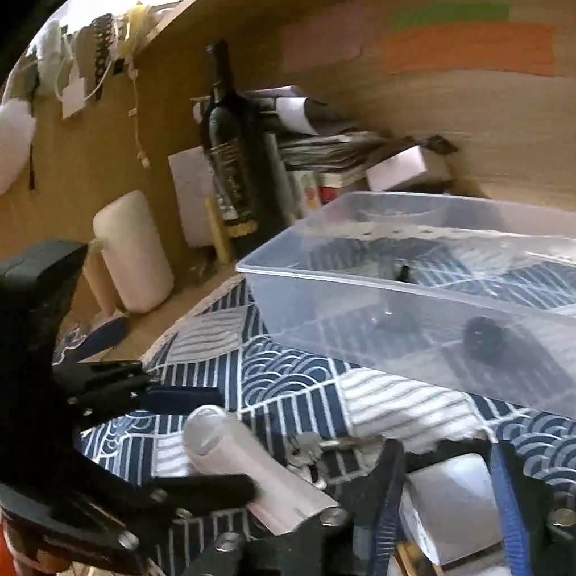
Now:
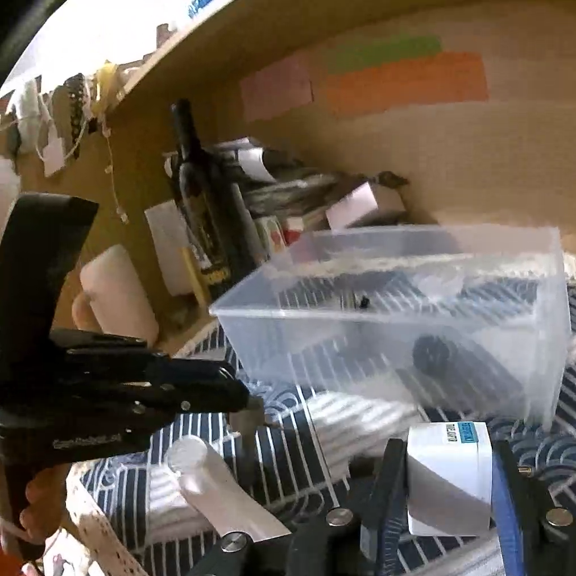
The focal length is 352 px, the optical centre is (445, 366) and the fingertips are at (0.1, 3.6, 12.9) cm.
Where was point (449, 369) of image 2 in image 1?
[499, 356]
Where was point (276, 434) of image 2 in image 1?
[303, 409]
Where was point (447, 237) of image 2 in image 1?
[496, 212]
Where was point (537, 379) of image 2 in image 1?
out of view
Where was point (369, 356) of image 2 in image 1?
[410, 332]
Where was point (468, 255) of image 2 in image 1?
[517, 234]
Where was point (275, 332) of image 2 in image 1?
[305, 296]
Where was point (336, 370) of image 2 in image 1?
[374, 344]
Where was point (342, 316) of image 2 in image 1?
[381, 285]
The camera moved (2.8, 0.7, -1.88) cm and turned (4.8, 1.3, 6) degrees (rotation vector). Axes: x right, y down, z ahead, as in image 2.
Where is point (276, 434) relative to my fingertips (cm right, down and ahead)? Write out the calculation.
In image 1: (303, 409)
Lens distortion: too large to triangulate
Estimated depth ≈ 22.5 cm
Right of the camera ≈ -12.0 cm
Down from the camera ≈ 4.8 cm
From the fingertips = (right, down, depth) - fingertips = (-12.0, 4.8, 22.5) - (0.1, 3.6, 12.9) = (-12.1, 1.2, 9.6) cm
Would closing now pinch that exact spot? no
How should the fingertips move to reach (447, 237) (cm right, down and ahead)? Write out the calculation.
In image 1: (496, 212)
Lens distortion: too large to triangulate
Estimated depth ≈ 31.6 cm
Right of the camera ≈ 0.1 cm
Down from the camera ≈ -12.1 cm
From the fingertips = (right, down, depth) - fingertips = (0.1, -12.1, 31.6) - (0.1, 3.6, 12.9) = (0.0, -15.7, 18.7) cm
Would closing now pinch that exact spot? no
